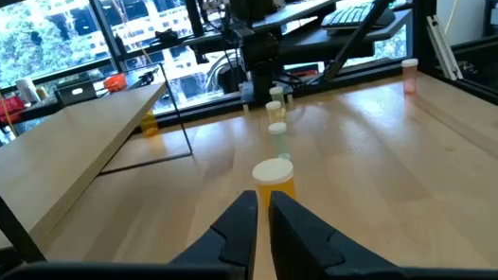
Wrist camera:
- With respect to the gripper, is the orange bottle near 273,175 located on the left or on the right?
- right
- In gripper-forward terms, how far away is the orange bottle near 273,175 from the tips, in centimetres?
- ~22.0 centimetres
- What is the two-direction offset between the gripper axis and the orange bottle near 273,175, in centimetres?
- right: 3.2 centimetres, down: 8.7 centimetres
